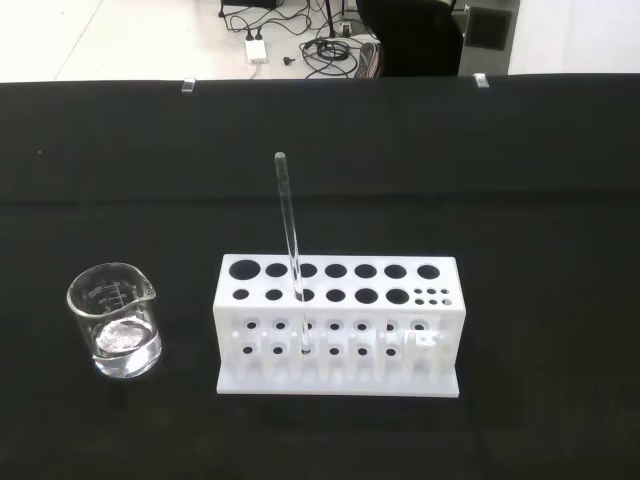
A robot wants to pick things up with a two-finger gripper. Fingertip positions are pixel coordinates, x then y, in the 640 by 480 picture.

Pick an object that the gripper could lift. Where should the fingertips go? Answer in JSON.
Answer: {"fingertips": [[64, 326], [163, 292]]}

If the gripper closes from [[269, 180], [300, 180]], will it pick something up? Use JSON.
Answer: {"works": true}

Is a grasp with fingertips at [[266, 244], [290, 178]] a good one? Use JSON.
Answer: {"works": true}

